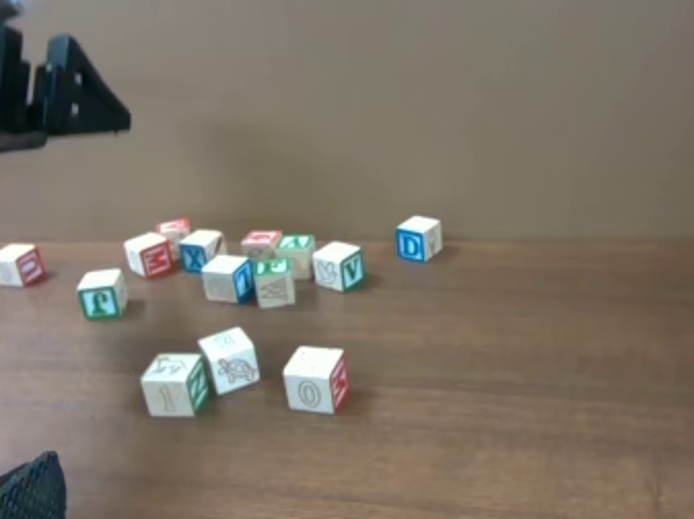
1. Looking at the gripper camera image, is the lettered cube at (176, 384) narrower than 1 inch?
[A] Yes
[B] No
B
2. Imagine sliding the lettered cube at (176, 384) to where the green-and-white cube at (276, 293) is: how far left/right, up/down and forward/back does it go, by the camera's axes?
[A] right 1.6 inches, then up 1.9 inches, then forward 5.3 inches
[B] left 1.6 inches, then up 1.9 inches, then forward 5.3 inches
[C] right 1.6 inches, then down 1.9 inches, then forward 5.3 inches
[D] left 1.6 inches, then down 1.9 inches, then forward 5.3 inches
A
